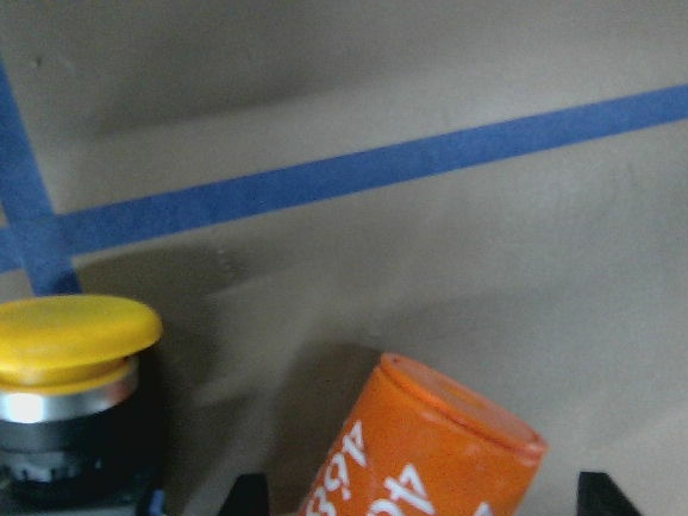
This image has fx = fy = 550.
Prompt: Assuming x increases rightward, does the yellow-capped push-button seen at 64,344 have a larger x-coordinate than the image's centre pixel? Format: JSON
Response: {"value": "no"}

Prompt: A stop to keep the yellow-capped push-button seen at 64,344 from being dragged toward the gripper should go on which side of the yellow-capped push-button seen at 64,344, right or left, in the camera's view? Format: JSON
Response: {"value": "right"}

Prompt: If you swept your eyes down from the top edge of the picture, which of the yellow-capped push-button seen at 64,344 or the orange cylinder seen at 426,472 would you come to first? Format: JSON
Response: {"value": "the yellow-capped push-button"}

